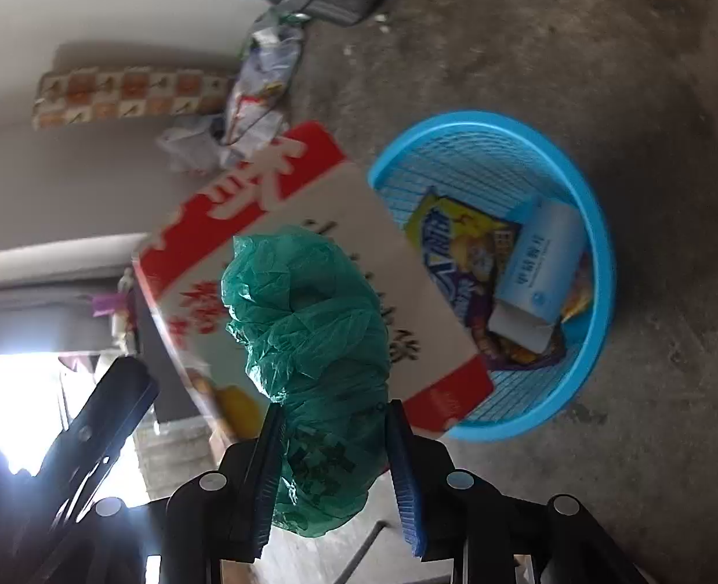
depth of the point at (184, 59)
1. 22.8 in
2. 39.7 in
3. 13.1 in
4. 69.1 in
2
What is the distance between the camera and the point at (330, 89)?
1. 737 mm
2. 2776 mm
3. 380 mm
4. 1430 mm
1
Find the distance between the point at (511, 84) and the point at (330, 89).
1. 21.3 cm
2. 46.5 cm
2
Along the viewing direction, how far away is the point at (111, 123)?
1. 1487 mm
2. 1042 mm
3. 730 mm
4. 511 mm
2
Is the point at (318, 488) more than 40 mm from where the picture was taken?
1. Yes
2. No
1
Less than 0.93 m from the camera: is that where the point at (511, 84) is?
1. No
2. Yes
2
